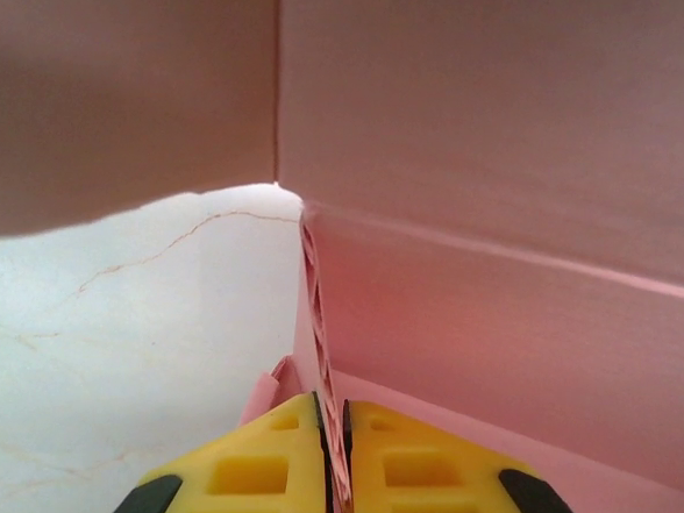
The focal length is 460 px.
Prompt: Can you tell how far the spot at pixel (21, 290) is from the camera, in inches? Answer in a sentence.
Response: In camera coordinates, the spot at pixel (21, 290) has a depth of 6.4 in.

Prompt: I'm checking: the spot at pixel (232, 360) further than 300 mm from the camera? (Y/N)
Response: N.

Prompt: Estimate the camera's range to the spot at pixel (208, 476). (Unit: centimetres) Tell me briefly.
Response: The spot at pixel (208, 476) sits 6.3 cm from the camera.

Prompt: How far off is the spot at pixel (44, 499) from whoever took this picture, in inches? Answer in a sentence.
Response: The camera is separated from the spot at pixel (44, 499) by 5.0 in.

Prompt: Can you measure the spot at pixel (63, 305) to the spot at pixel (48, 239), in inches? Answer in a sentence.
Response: The real-world distance between the spot at pixel (63, 305) and the spot at pixel (48, 239) is approximately 1.3 in.

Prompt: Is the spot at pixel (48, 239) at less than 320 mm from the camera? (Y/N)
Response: Y.

